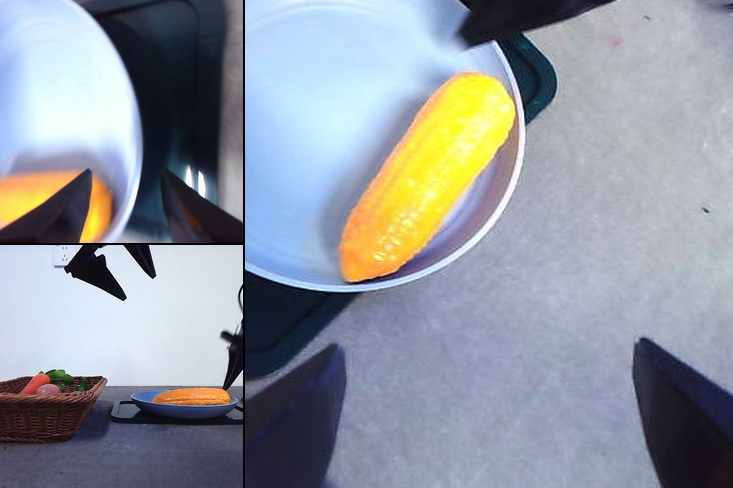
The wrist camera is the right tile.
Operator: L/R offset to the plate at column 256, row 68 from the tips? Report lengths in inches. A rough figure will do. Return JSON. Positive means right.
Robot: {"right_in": -5}
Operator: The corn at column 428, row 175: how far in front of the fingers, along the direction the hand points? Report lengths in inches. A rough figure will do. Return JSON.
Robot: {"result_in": 8}
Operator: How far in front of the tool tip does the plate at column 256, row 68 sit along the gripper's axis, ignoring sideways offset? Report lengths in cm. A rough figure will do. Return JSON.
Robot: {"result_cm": 25}
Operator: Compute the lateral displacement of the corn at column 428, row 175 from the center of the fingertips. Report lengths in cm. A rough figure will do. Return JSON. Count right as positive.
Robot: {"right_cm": -3}
